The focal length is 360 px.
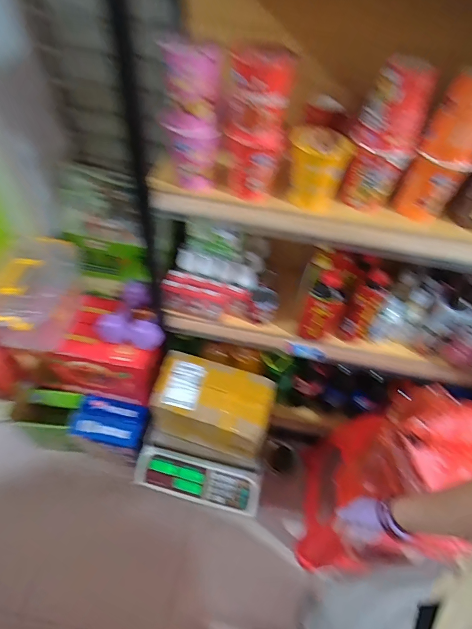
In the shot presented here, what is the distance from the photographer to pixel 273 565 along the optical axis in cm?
111.7

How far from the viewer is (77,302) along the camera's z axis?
1064 mm

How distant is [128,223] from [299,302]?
50.6 cm

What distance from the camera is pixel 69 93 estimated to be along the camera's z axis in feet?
3.038

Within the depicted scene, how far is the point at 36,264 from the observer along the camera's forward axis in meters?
1.020

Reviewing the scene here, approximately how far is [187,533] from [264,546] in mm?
246

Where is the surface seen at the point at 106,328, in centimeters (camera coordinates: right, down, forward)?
(-33.8, 3.6, 95.1)

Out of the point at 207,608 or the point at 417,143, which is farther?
the point at 207,608

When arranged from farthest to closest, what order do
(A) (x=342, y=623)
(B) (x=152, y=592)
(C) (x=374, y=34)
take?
(B) (x=152, y=592)
(A) (x=342, y=623)
(C) (x=374, y=34)

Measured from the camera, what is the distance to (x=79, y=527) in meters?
1.106

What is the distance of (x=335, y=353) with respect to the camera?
941 mm

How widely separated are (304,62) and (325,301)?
518 mm

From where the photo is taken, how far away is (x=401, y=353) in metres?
0.934

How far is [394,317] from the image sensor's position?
889mm

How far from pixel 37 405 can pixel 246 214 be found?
900mm

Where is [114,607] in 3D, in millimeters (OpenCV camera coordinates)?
(-344, 831, 1033)

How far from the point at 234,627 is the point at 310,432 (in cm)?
61.4

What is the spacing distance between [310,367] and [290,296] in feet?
1.092

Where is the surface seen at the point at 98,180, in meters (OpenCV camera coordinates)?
(-0.383, -0.373, 1.013)

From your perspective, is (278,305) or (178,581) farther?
(178,581)

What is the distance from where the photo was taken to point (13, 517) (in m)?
1.086

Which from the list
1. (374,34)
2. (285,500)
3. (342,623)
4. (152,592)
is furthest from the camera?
(285,500)

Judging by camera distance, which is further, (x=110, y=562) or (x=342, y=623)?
(x=110, y=562)
